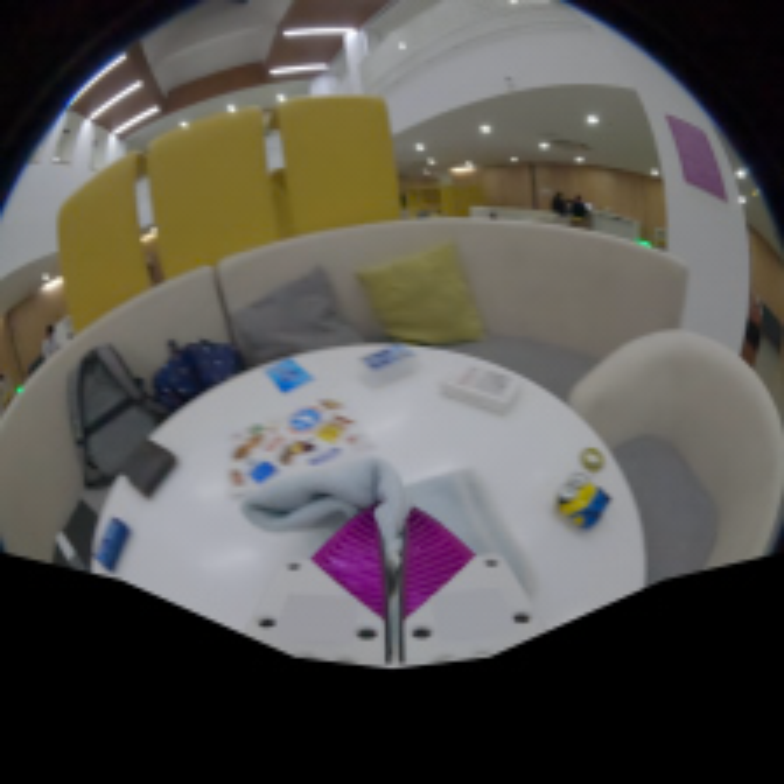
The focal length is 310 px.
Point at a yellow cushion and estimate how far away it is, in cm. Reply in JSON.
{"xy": [425, 299], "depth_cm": 111.6}
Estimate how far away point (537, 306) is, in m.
1.08
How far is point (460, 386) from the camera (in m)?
0.47
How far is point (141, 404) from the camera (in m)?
0.80
